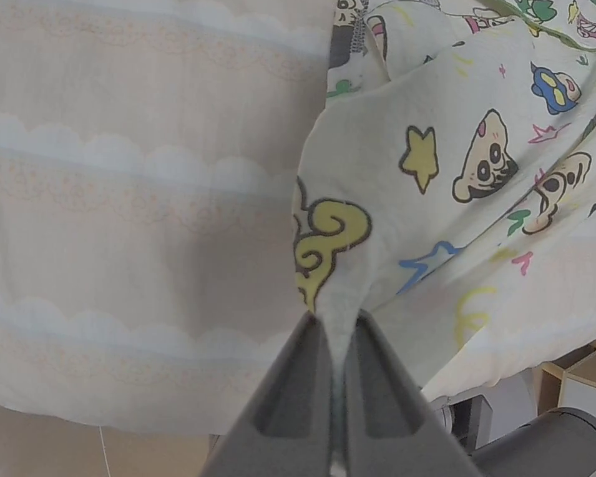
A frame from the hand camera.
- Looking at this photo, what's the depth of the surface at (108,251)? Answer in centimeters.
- about 13.8 centimeters
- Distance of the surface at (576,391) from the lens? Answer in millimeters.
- about 700 millimeters
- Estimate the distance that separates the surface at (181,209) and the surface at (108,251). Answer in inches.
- about 1.5 inches
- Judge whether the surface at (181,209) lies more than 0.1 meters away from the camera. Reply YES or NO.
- YES
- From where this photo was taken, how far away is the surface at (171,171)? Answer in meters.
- about 0.140 meters
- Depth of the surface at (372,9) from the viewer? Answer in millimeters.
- about 145 millimeters
